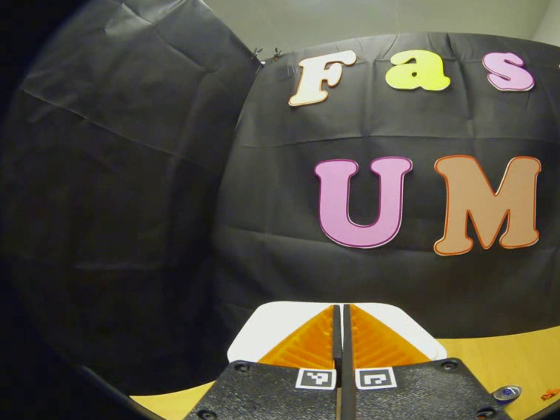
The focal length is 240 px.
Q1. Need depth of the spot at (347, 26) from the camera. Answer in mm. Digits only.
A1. 1144

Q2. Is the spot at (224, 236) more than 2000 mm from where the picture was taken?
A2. no

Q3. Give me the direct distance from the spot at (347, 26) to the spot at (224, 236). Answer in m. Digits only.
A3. 1.737

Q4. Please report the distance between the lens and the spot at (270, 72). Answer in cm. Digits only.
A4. 94.4

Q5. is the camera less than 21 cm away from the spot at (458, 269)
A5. no

